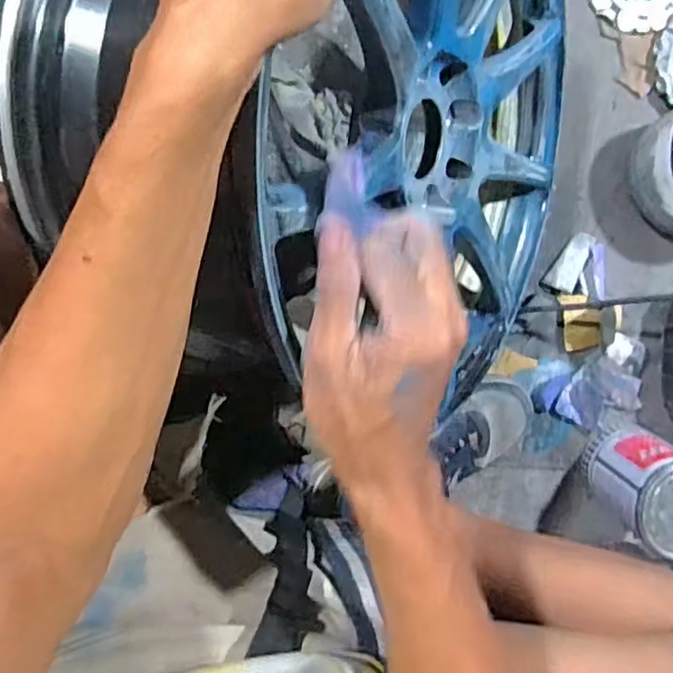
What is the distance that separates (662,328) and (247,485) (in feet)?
1.696

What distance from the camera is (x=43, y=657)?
276 millimetres

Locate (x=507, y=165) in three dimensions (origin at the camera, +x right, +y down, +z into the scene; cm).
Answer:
(14.8, -14.9, 51.4)

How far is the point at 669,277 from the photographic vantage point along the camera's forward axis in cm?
75.3

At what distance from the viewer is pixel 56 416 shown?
0.254 m

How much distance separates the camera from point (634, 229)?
2.433ft

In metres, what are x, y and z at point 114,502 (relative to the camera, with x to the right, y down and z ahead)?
(-0.093, 0.069, 0.289)

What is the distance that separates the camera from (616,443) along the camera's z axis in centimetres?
71.5

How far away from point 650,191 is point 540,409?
27.9 centimetres

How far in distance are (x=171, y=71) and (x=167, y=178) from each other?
0.037 metres

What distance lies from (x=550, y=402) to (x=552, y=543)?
21.5cm

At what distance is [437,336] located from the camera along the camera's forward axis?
281 millimetres

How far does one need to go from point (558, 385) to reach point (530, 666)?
340 millimetres

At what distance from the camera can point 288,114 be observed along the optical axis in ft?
2.265

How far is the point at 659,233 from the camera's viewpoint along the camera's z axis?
728mm

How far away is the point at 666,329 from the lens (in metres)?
0.729

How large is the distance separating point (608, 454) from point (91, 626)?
0.554 meters

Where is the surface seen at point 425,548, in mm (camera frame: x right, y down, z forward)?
(45, 99, 315)
